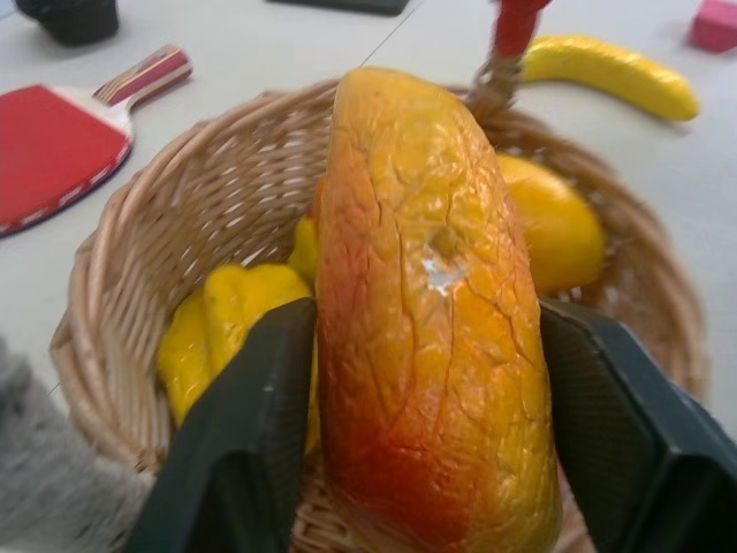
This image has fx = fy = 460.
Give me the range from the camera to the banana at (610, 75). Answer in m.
0.374

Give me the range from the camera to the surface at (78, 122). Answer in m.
0.337

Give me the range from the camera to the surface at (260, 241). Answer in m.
0.223

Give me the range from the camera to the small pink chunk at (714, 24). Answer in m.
0.412

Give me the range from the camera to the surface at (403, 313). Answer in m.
0.076

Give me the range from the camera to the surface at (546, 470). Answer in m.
0.073

